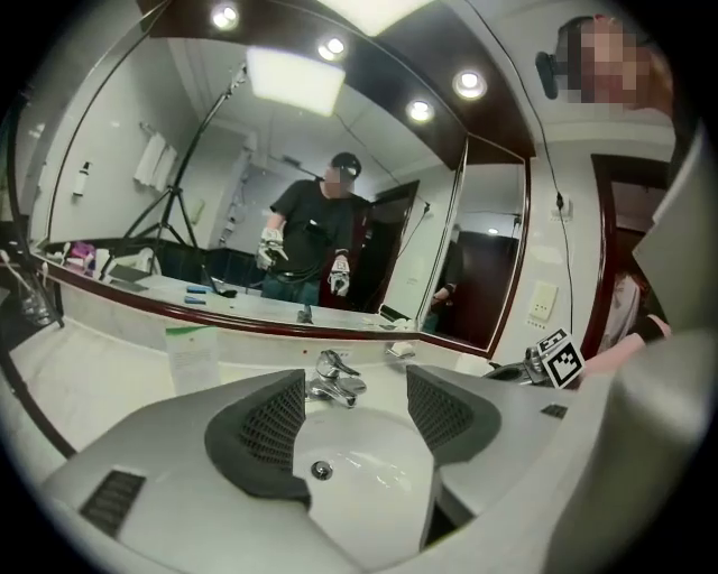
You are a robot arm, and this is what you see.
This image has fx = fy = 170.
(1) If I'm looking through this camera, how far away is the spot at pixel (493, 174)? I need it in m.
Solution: 0.752
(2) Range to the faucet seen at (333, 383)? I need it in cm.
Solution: 33.2
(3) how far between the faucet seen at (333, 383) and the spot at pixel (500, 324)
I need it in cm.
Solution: 75.4
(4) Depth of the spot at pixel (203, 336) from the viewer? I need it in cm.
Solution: 23.5
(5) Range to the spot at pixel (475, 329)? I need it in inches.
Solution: 30.9
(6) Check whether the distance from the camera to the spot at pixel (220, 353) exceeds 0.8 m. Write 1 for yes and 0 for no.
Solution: 0
